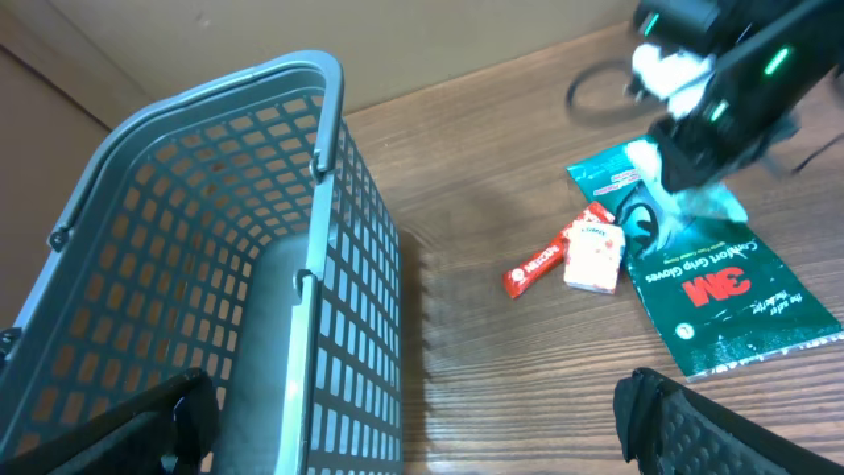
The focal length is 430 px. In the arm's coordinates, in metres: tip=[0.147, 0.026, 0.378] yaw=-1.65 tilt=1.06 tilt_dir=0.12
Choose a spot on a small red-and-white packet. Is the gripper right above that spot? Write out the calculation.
Small red-and-white packet: at (520, 277)
Going straight down, the gripper lands: below the image
Offset right in the image ~ -0.008 m
Offset up in the image ~ 0.215 m
Image right, in the arm's axes = (cos(yaw), sin(yaw)) = (cos(-1.65), sin(-1.65)) = (-0.079, -0.997)
Image up, in the arm's axes = (-sin(yaw), cos(yaw)) = (0.997, -0.079)
Move = offset right * image right + offset up * image up = -0.008 * (-0.079, -0.997) + 0.215 * (0.997, -0.079) = (0.215, -0.009) m
New position = tip + move = (0.147, 0.026) + (0.215, -0.009) = (0.362, 0.017) m
Distance to move = sqrt(0.215**2 + (-0.009)**2) = 0.215 m
Lined up (within 0.02 m)? 0.215 >= 0.02, so no
